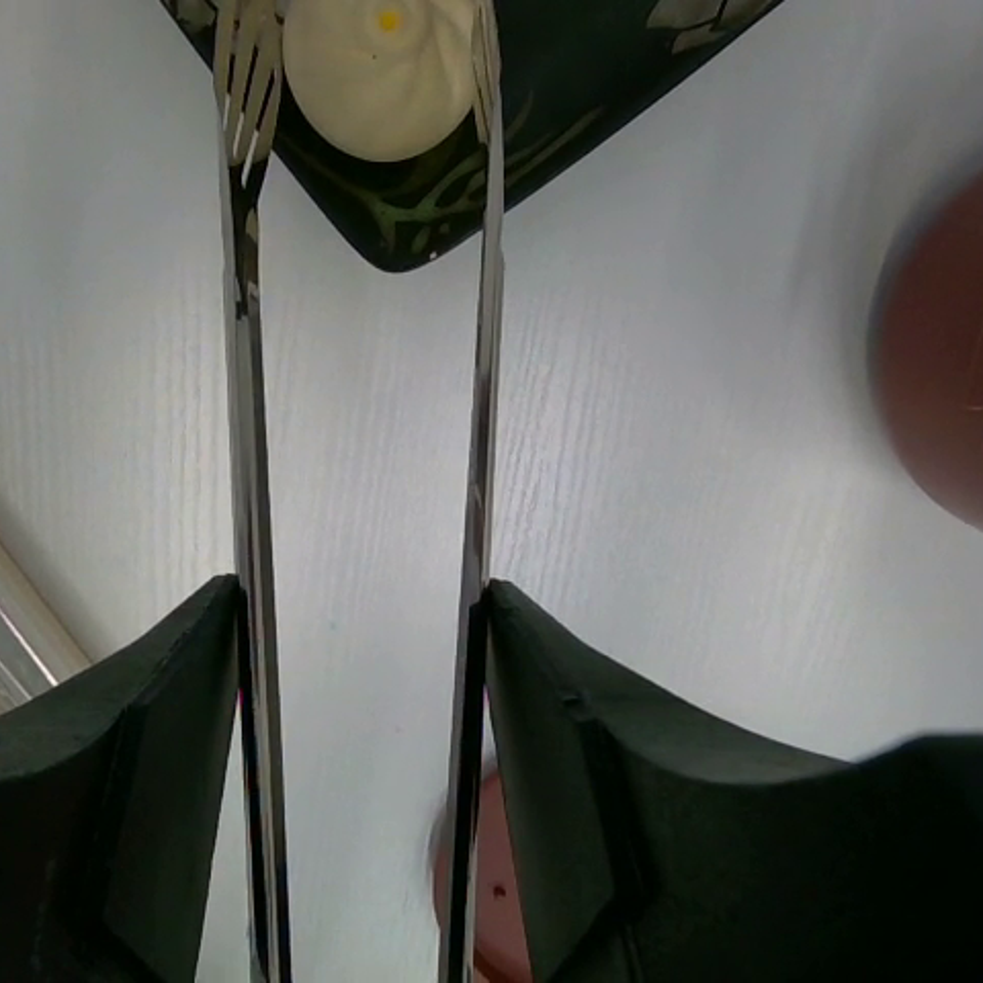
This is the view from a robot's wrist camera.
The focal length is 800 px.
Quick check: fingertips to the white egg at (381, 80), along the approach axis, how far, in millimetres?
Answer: 152 mm.
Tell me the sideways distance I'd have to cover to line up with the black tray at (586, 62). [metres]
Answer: 0.065 m right.
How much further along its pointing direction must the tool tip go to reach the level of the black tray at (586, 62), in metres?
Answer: 0.177 m.
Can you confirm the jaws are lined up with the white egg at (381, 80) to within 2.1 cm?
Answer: Nope.
